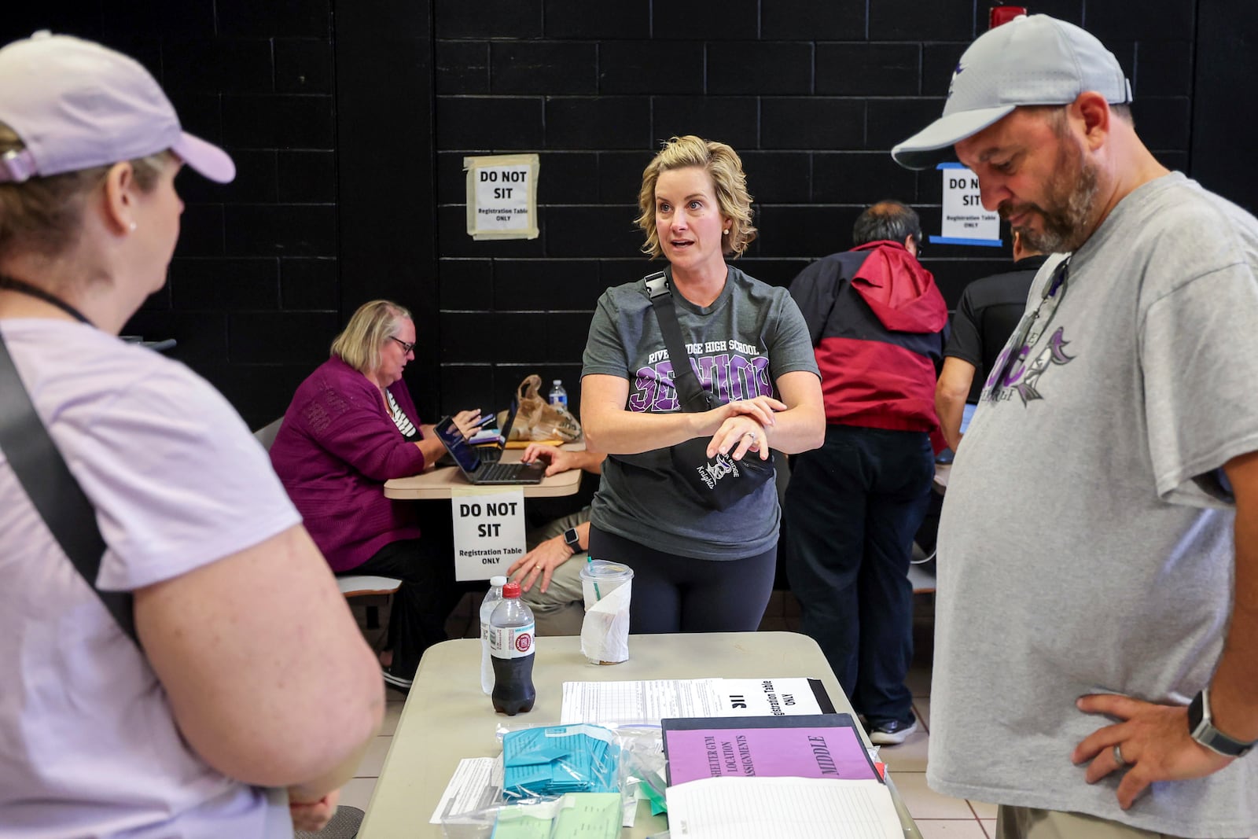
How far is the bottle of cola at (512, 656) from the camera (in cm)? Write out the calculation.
Endpoints: (511, 582), (512, 716)
Real size ~ 21.6 cm
Apparent size = sqrt((512 - 511)**2 + (716 - 582)**2) = 134 px
Focal length ~ 1020 px
Depth = focal length * real size / apparent size = 1020 * 21.6 / 134 = 164.4 cm
